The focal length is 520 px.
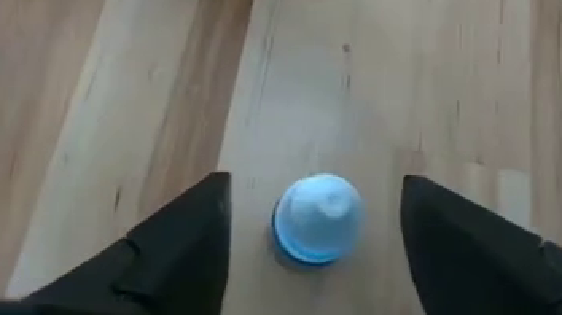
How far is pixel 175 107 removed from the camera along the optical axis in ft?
0.488

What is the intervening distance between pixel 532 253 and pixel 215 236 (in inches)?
1.89

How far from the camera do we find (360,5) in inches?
6.41

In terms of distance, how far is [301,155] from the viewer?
148 millimetres

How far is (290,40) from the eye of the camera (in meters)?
0.158

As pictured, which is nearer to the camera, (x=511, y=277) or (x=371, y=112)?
(x=511, y=277)

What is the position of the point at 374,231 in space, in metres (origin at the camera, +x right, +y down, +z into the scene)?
(0.026, 0.020, 0.144)

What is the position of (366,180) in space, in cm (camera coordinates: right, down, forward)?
(2.4, 0.6, 14.8)

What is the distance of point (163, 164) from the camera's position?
14.4cm

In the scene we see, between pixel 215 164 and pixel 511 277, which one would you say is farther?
pixel 215 164

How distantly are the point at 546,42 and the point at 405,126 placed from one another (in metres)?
0.058

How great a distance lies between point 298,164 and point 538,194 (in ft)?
0.232

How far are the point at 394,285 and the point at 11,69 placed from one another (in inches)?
4.89

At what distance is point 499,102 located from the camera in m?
0.158

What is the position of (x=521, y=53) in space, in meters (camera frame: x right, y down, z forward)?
(0.077, -0.034, 0.163)

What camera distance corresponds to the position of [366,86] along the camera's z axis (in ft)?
0.510

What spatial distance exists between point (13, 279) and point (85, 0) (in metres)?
0.083

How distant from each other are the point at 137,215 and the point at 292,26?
0.073m

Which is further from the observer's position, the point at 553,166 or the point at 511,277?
the point at 553,166

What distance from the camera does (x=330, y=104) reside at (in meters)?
0.153

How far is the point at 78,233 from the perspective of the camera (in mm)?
138
